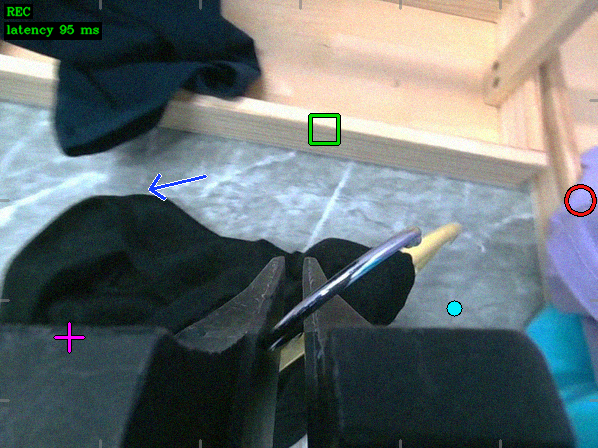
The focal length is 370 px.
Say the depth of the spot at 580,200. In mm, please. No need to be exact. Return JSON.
{"value_mm": 324}
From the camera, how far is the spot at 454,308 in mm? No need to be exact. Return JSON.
{"value_mm": 342}
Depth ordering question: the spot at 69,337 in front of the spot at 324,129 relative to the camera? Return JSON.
{"value": true}
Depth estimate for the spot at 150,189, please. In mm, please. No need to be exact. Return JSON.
{"value_mm": 348}
